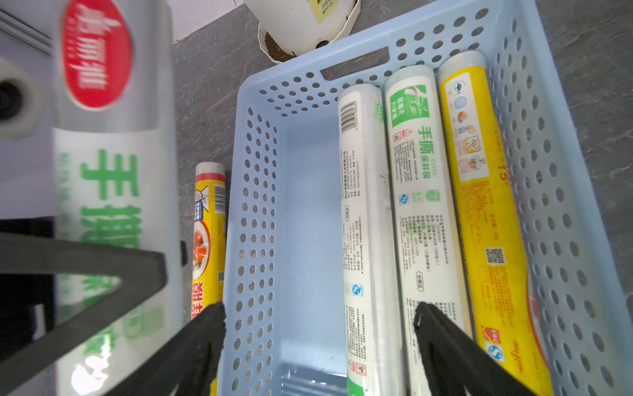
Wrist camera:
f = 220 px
Measured against the claw, the white green-labelled roll at (372,310) lies right.
From the end effector fingertips to the light-blue basket at (284,343) it is 194 mm.
Counting only the direction the gripper points, the white green-labelled roll at (372,310) is ahead of the jaw tips by 58 mm.
